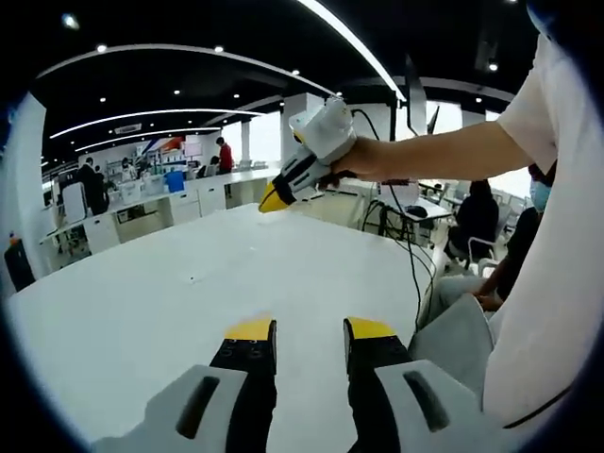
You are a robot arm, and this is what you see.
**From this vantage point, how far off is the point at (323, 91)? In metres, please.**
Roughly 3.963 metres.

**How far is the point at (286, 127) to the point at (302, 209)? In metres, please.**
Roughly 2.239 metres in a straight line.

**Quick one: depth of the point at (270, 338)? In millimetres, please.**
It's about 84 millimetres away.

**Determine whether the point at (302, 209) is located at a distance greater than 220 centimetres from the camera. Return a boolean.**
True

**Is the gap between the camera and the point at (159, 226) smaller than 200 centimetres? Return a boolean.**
False

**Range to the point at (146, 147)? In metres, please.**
Depth: 4.699 metres.

